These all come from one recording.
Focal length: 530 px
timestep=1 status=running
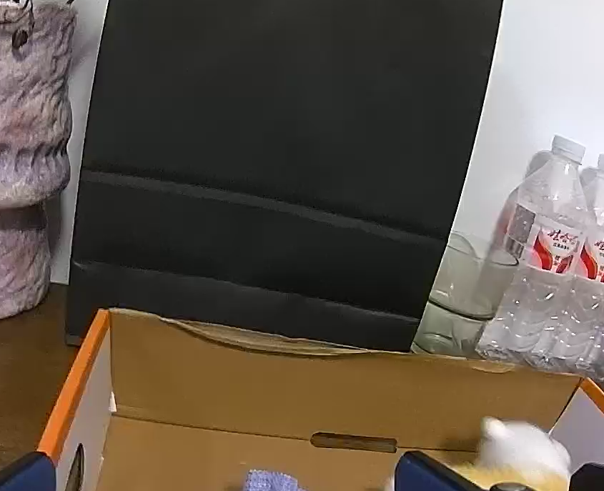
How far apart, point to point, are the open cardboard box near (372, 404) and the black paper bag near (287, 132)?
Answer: 18.0 cm
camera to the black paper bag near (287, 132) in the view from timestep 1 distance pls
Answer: 34.4 cm
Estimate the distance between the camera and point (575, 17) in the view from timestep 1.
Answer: 44.3 cm
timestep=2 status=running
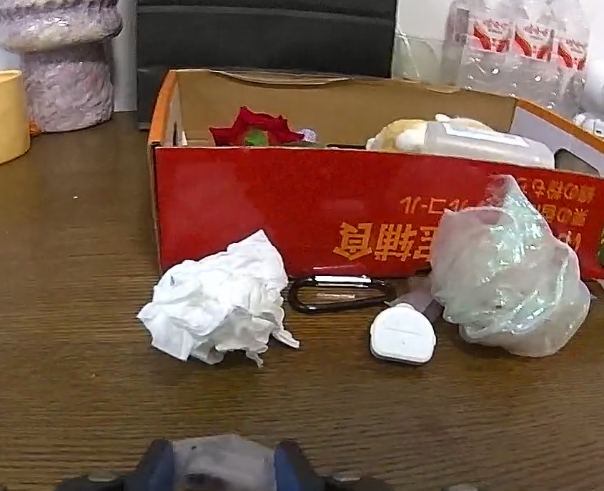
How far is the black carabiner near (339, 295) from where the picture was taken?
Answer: 26.7 cm
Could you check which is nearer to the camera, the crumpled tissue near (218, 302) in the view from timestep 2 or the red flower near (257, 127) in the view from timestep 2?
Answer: the crumpled tissue
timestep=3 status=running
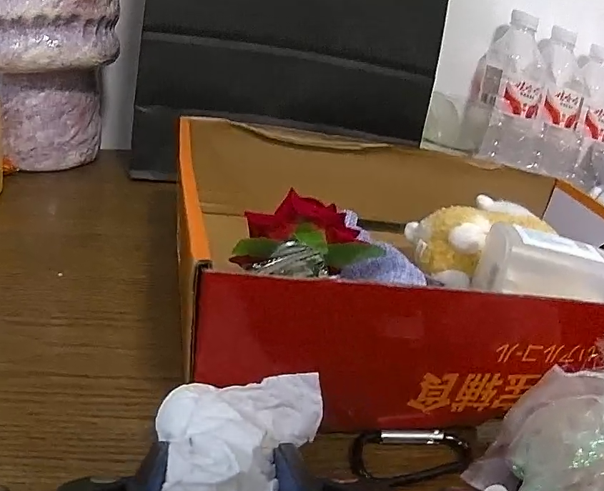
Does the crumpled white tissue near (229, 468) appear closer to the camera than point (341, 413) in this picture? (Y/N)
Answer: Y
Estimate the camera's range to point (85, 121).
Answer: 44.8 cm
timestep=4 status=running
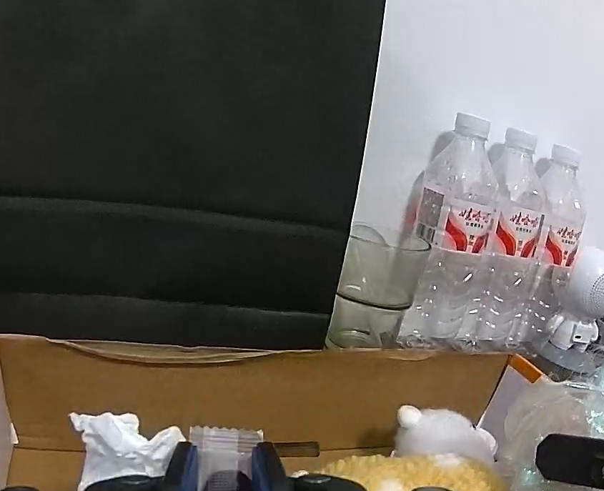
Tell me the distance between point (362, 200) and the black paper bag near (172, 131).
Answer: 22.4 cm
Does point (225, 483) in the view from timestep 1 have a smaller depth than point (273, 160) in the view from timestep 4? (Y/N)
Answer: Y
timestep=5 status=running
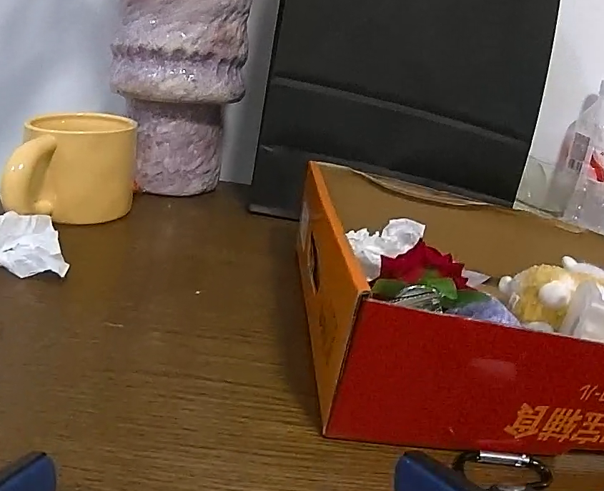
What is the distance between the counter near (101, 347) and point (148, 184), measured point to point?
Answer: 26.6 cm
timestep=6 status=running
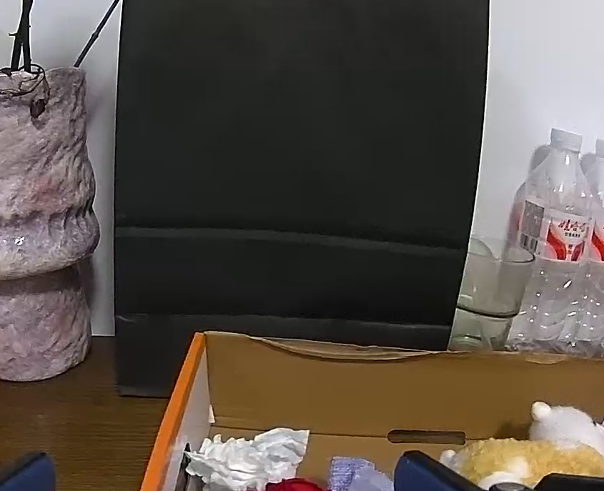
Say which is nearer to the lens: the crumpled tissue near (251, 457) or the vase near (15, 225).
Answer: the crumpled tissue
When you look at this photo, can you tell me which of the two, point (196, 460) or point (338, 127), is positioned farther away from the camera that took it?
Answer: point (338, 127)
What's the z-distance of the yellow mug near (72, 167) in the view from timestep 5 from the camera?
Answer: 37.9 cm
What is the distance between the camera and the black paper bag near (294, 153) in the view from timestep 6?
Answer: 36.1 cm
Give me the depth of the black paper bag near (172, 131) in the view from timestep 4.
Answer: 32.0 cm
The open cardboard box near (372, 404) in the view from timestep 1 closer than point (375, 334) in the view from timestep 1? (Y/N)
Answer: Y
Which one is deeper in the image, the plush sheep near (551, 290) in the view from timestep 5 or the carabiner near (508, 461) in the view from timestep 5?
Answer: the plush sheep
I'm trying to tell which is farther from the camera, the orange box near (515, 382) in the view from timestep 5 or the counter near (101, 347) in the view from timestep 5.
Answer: the counter
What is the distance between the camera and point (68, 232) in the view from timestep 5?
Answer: 38.4 cm
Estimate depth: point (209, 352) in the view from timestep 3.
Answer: 17.3 cm
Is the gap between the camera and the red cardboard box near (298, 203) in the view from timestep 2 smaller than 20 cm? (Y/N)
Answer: N
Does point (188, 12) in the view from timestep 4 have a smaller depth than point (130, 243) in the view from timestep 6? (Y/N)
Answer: Y
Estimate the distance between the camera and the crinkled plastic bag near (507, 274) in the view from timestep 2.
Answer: 21.6 cm
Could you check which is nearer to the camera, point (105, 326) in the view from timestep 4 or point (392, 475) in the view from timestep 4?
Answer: point (392, 475) in the view from timestep 4
